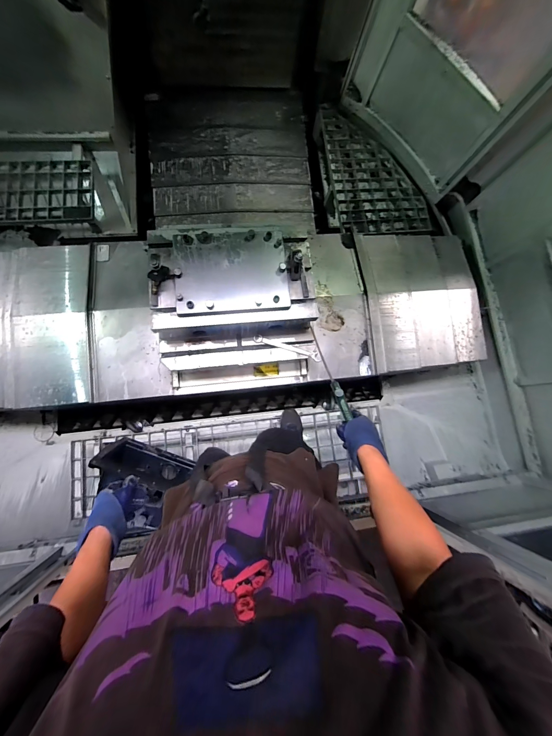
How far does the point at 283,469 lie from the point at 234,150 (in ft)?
6.050

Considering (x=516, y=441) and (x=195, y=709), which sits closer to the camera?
(x=195, y=709)

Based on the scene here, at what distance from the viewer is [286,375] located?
1.308 meters

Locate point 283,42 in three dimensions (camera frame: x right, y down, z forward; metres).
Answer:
(0.032, -1.618, 1.386)

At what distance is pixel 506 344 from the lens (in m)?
1.462

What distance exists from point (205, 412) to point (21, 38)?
2.142 metres

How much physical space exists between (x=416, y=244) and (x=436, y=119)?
57.6cm

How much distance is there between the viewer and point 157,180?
62.00 inches

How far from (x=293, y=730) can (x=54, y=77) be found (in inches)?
99.30

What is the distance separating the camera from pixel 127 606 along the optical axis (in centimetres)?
24.2

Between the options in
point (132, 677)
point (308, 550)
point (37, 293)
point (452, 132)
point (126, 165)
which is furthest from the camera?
point (126, 165)

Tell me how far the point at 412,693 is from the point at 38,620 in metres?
0.308

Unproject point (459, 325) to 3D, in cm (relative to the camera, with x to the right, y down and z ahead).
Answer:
(85.0, -20.5, 139.9)

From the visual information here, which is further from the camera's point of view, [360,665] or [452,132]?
[452,132]

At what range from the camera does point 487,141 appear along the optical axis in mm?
1268

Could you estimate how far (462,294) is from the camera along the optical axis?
142.0 centimetres

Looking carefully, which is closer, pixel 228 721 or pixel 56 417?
pixel 228 721

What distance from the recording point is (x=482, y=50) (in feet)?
5.675

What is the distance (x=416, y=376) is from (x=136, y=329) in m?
1.454

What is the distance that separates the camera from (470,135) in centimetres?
129.9

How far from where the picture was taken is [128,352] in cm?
122.3

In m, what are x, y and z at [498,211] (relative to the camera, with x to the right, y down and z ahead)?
(1.070, -0.765, 1.433)

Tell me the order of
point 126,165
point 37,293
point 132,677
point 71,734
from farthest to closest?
point 126,165, point 37,293, point 132,677, point 71,734
